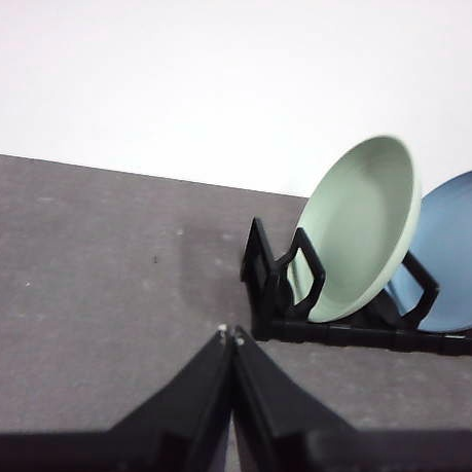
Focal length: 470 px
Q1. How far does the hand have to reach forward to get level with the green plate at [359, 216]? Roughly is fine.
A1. 37 centimeters

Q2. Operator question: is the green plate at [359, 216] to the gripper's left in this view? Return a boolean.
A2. false

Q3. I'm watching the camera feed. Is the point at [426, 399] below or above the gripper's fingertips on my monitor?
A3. below

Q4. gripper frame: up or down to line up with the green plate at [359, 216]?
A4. down

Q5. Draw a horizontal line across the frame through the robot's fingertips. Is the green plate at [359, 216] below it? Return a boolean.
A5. false

